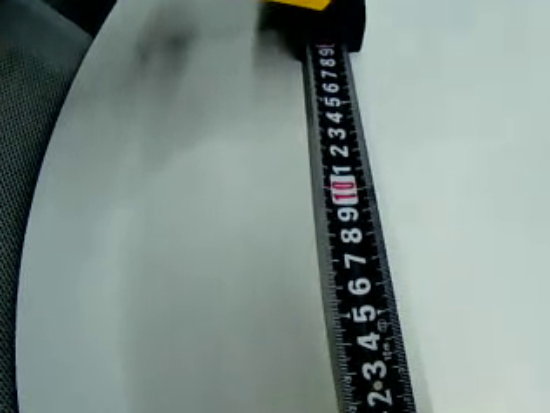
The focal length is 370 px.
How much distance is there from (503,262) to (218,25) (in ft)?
0.784

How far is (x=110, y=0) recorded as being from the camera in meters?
0.352

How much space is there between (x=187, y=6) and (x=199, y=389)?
284 mm

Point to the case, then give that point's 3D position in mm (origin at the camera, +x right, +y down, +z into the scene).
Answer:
[342,2], at (27, -106, 168)

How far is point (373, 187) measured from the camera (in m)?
0.140

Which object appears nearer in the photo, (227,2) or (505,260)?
(505,260)

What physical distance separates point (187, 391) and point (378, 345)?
0.084m

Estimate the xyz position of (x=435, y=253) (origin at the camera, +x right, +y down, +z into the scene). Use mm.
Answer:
(63, 18, 135)

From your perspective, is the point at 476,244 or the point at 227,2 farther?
the point at 227,2

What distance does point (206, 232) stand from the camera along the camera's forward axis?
16.9cm

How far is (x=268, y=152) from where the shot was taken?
0.179 m

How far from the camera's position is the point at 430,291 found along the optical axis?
0.130 m

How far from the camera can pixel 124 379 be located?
0.493 feet

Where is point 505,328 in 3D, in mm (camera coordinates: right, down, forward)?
(86, 46, 114)

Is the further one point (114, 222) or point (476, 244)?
point (114, 222)

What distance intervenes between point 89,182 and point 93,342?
9.6cm

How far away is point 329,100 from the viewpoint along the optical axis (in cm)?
15.8

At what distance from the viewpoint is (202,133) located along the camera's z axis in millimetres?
198
